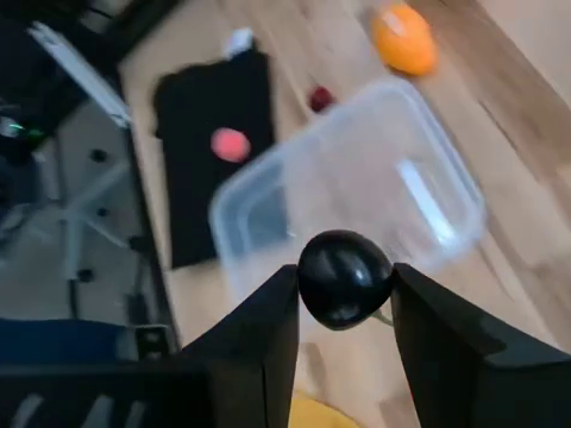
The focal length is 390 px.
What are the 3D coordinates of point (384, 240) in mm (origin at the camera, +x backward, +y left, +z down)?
(-311, -81, 22)

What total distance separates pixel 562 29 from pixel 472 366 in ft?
1.047

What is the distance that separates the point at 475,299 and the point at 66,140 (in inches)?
106.07

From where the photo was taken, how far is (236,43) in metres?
0.462

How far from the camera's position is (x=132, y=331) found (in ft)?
1.243

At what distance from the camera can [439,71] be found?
12.48 inches

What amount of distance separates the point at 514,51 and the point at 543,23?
28mm

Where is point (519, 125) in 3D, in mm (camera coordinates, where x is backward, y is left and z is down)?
(-274, -174, -66)

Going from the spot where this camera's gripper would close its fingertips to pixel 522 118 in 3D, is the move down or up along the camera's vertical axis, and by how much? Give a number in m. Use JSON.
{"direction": "up", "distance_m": 0.090}

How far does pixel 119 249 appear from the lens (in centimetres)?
190.3

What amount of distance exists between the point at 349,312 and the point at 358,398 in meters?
0.232

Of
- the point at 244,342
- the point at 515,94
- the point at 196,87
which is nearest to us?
the point at 244,342

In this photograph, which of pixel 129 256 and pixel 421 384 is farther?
pixel 129 256

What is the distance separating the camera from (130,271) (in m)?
1.823

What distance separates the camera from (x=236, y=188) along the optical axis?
296 millimetres

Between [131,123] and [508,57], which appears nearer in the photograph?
[508,57]

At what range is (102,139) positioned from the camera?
2.231m

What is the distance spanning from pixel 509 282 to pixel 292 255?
0.589 ft

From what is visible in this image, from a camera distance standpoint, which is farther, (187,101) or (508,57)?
(187,101)

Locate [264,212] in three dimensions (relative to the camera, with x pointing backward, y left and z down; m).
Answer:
(-0.329, 0.017, -0.001)

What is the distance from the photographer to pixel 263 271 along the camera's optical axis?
36.8 centimetres

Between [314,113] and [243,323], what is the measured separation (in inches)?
13.07

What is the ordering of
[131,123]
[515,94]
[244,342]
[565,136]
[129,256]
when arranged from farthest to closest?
[129,256] > [131,123] > [515,94] > [565,136] > [244,342]

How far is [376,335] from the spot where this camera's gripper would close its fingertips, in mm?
211

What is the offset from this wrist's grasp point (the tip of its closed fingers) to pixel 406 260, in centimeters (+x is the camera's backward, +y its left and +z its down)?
(-18.9, -7.7, 1.8)

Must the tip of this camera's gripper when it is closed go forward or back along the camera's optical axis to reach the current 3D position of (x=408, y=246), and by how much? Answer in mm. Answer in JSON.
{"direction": "forward", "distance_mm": 190}

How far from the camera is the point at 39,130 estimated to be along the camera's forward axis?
678 mm
